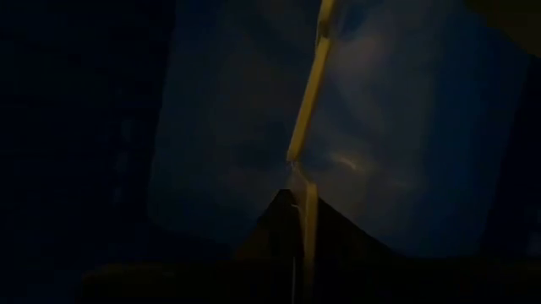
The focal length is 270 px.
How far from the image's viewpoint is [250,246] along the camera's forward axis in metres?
0.063

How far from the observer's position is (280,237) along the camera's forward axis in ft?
0.217

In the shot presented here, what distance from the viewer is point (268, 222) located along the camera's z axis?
0.075 metres

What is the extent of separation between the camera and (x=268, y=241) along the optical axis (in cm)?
6.5
